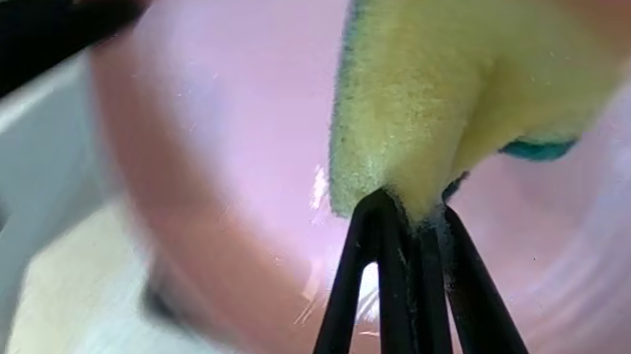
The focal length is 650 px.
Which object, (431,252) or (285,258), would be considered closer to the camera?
(431,252)

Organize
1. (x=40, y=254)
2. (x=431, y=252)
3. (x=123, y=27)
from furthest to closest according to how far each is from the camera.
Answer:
(x=40, y=254) > (x=123, y=27) > (x=431, y=252)

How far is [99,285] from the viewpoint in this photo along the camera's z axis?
0.50 metres

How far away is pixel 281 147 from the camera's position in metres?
0.22

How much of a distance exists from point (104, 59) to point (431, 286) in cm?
16.1

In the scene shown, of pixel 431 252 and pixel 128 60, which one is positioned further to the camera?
pixel 128 60

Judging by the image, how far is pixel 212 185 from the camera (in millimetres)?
230

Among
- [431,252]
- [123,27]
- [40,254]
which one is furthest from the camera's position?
[40,254]

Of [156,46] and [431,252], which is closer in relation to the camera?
[431,252]

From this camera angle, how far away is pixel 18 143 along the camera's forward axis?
1.893 feet

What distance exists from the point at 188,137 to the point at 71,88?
15.09 inches

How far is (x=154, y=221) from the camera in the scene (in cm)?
22.5

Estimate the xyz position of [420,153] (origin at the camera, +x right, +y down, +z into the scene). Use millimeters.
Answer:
(18, -4, 113)

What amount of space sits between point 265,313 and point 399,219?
0.13 meters

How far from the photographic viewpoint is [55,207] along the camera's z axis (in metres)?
0.54

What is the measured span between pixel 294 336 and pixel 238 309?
0.02 m

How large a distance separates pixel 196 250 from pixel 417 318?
14.4 centimetres

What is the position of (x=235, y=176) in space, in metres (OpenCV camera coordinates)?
(-0.028, 0.000, 0.229)

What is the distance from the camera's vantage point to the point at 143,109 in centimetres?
22.8

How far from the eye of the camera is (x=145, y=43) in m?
0.23

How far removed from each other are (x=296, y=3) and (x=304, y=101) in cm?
3.0

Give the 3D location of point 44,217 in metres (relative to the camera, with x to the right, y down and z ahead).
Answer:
(-0.224, 0.034, 0.543)

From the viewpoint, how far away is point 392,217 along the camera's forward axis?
0.359 ft
